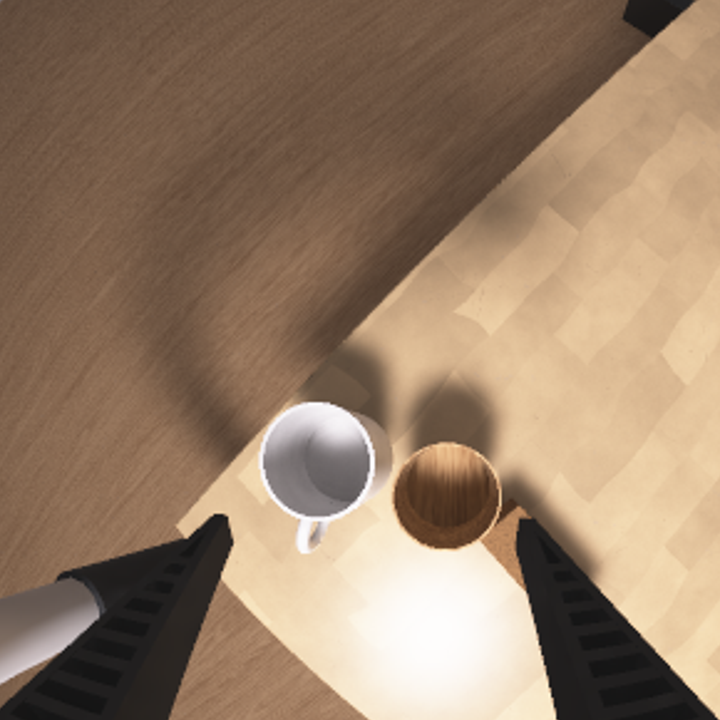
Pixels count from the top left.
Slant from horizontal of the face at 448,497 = 0 degrees
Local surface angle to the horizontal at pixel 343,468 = 0 degrees
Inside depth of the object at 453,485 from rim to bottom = 9 centimetres
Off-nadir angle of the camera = 15 degrees
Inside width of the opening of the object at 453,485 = 7 centimetres
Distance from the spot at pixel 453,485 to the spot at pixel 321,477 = 12 centimetres
